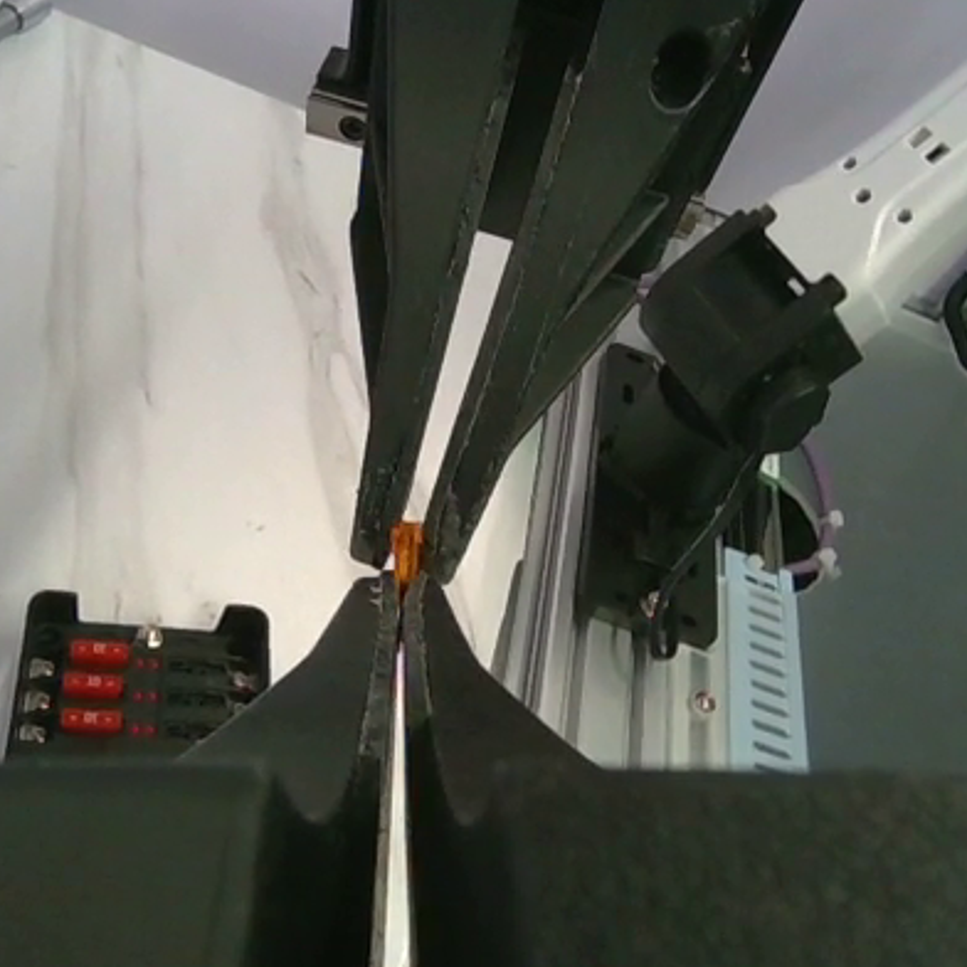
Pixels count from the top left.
- how much distance between gripper fingers and the small red fuse @ (x=72, y=719)
Answer in a sentence.
- Distance from the claw tips to the small red fuse @ (x=72, y=719) is estimated at 0.203 meters.
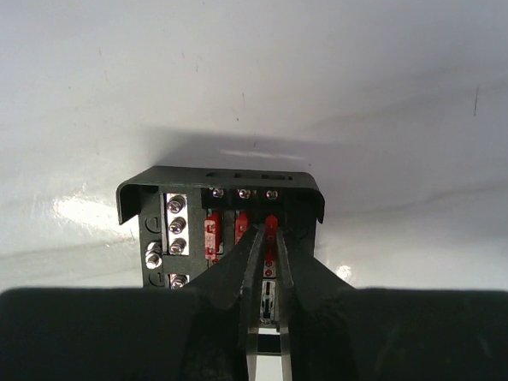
- how much distance between gripper fingers and the tiny red fuse @ (x=214, y=229)
Answer in a sentence.
- Distance from the claw tips to the tiny red fuse @ (x=214, y=229) is estimated at 0.023 meters.
